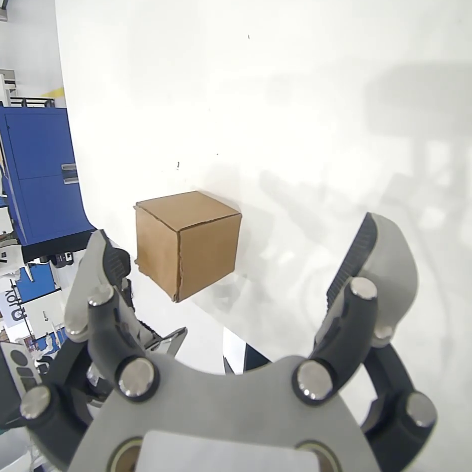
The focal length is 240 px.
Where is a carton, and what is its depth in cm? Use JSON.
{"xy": [186, 242], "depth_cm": 21.3}
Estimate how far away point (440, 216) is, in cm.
14.7
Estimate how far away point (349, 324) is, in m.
0.067
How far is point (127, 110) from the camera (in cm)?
38.1
